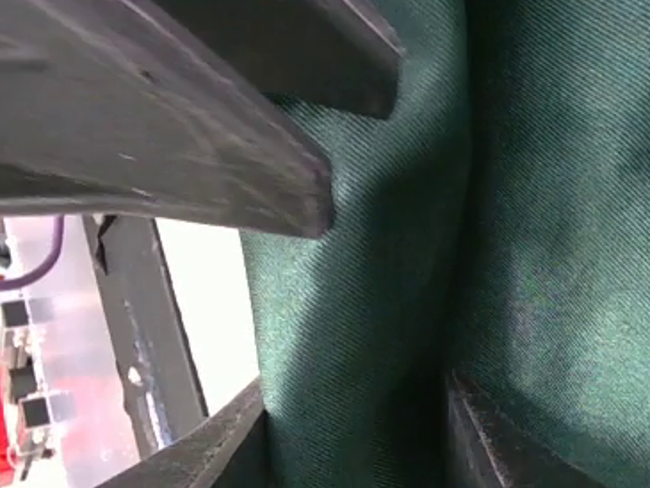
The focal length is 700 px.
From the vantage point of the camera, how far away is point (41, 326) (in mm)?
735

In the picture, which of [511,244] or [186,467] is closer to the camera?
[186,467]

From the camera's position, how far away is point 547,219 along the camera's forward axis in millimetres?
119

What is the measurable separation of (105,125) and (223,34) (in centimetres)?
2.8

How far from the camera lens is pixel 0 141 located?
0.303 ft

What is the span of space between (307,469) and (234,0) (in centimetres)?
7.8

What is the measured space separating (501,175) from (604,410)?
0.045m

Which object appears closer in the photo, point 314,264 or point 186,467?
point 186,467

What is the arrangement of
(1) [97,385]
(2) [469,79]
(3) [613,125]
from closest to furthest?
(3) [613,125], (2) [469,79], (1) [97,385]

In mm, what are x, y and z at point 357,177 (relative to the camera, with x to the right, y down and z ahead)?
(5, -10, 112)

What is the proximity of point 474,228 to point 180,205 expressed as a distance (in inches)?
2.52

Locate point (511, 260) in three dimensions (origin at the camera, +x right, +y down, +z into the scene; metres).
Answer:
(0.035, 0.003, 0.127)

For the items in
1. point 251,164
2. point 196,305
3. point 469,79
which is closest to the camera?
point 251,164

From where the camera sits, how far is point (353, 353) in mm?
120

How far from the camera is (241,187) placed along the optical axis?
83mm

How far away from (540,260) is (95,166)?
0.075 meters

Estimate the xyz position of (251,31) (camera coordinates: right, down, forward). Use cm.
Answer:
(-1.0, -2.9, 9.9)

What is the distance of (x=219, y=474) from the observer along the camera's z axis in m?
0.090

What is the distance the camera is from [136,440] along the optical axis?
427mm

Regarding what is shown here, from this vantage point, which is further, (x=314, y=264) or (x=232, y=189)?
(x=314, y=264)

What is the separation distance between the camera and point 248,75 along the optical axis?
10.6cm

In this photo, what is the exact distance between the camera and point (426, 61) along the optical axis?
0.112m

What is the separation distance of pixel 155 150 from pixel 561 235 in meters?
0.070
